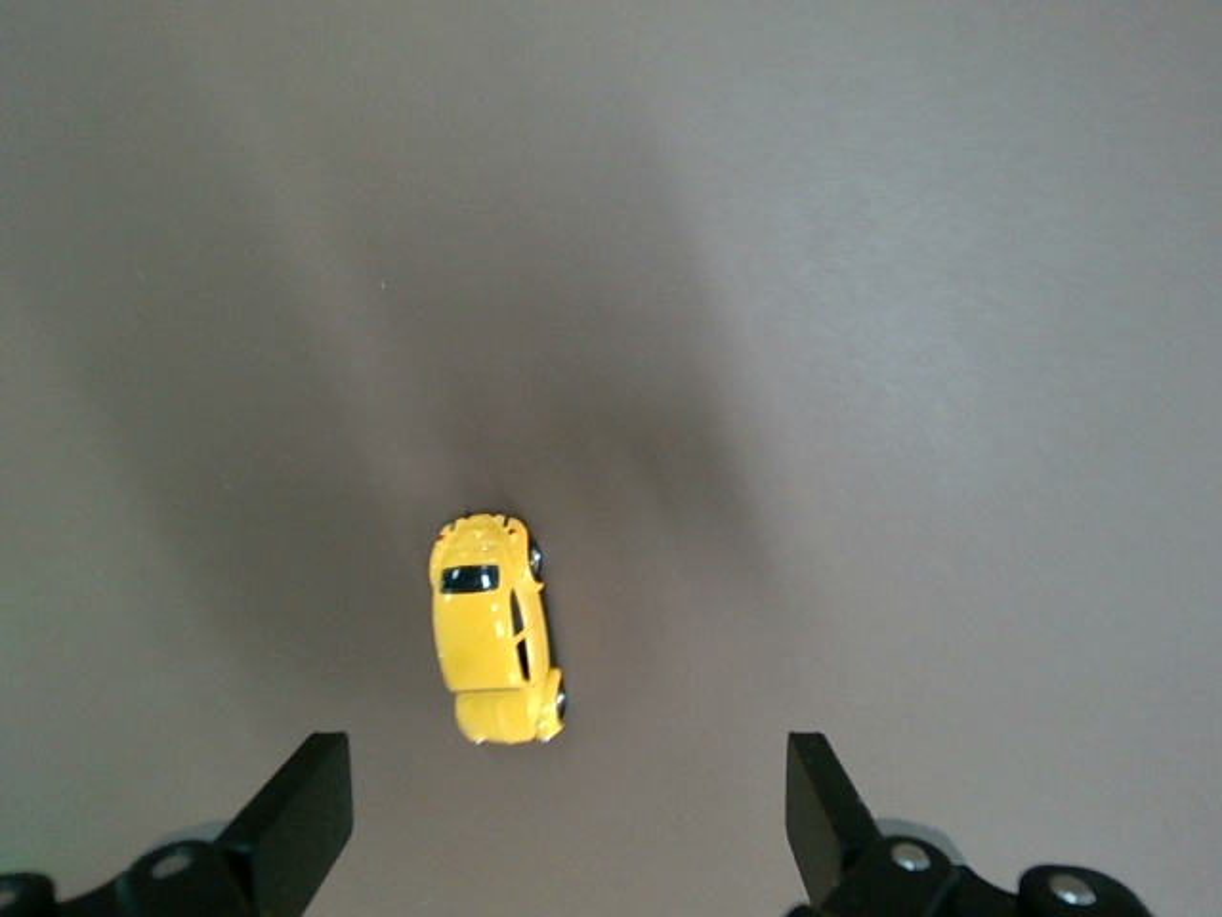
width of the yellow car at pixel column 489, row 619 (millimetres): 46
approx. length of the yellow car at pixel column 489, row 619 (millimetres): 102
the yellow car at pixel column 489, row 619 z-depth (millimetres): 302
